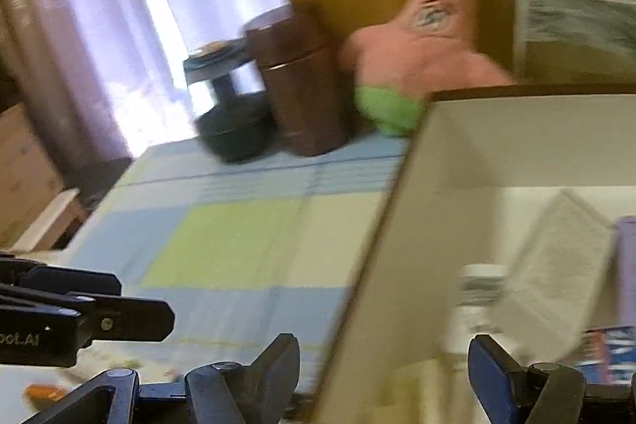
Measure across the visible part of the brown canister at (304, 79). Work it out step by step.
Actual size ≈ 10.0 cm
Edge pixels: (266, 93), (338, 67)
Size in the image = √((338 - 266)² + (93 - 67)²) = 77 px
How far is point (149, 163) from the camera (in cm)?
76.3
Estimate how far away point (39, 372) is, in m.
0.430
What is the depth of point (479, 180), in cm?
50.4
